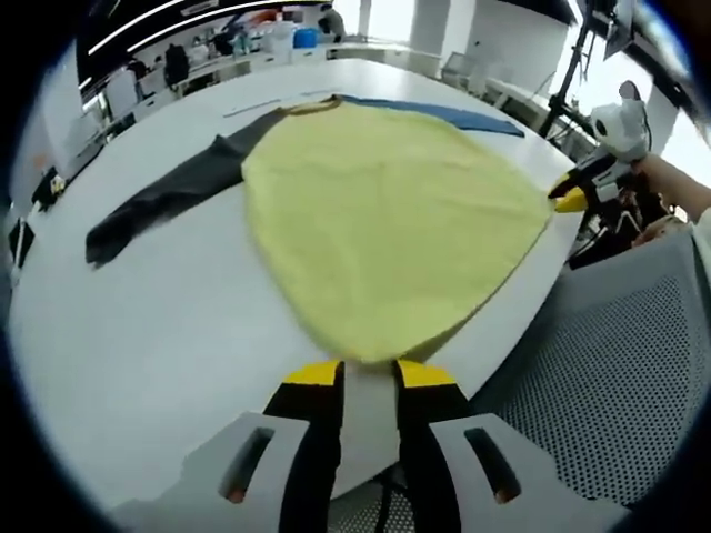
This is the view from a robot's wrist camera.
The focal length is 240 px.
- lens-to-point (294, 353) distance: 0.139 meters.
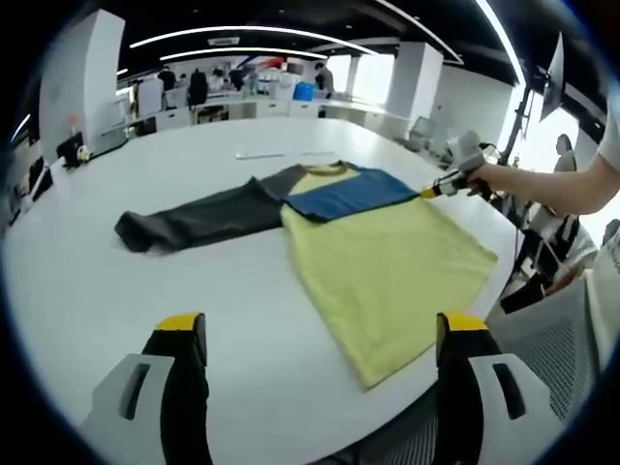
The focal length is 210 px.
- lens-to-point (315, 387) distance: 0.137 meters.
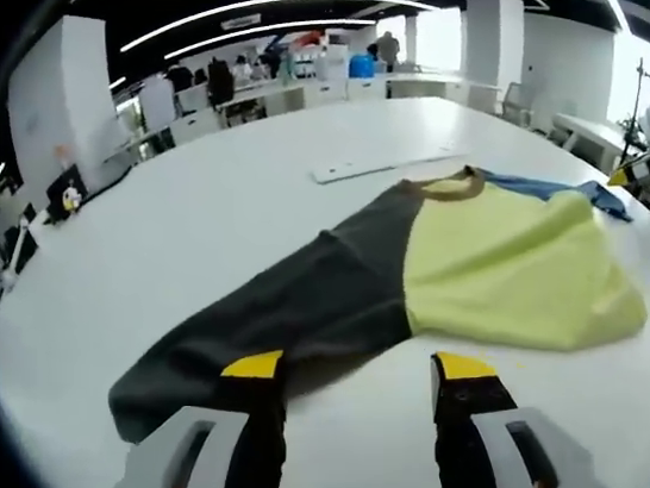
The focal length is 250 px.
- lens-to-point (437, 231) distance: 0.242 meters.
